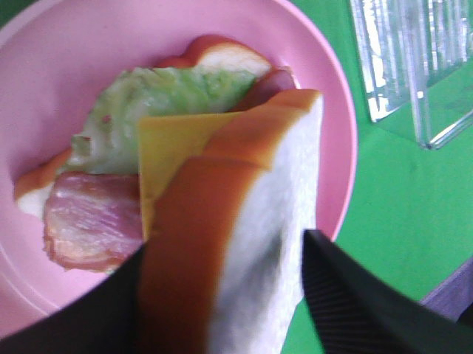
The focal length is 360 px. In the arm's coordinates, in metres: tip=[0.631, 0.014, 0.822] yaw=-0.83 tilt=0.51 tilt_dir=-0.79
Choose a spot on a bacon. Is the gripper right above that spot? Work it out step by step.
Bacon: at (92, 217)
Going straight down, the gripper lands at: (153, 171)
Error right in the image ≈ -0.035 m
Error up in the image ≈ -0.004 m
Image right, in the arm's axes = (cos(yaw), sin(yaw)) = (cos(-0.83), sin(-0.83)) = (0.675, -0.738)
Image up, in the arm's axes = (-sin(yaw), cos(yaw)) = (0.738, 0.675)
Move = error right · image right + error up · image up = -0.035 · (0.675, -0.738) + (-0.004) · (0.738, 0.675) = (-0.027, 0.023) m
Goal = tip + move = (0.631, 0.014) + (-0.027, 0.023) = (0.604, 0.037) m
Distance to move = √((-0.027)² + 0.023²) = 0.035 m
Lined up (within 0.02 m)? 0.035 ≥ 0.02, so no
